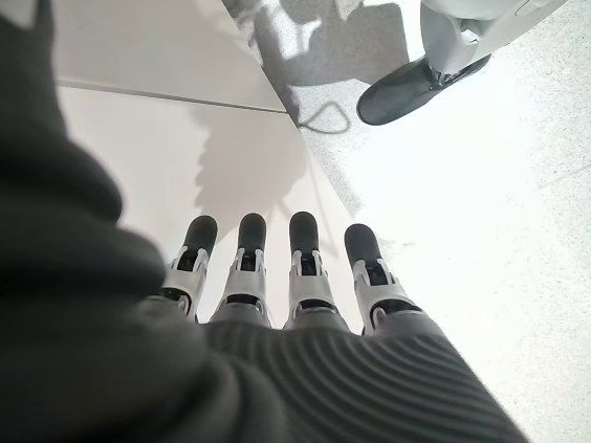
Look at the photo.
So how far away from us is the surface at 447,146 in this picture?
488mm

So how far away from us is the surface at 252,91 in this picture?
356mm

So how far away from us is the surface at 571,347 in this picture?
527mm

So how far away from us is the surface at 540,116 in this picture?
458mm

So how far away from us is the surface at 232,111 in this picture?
279mm

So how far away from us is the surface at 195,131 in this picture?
208mm

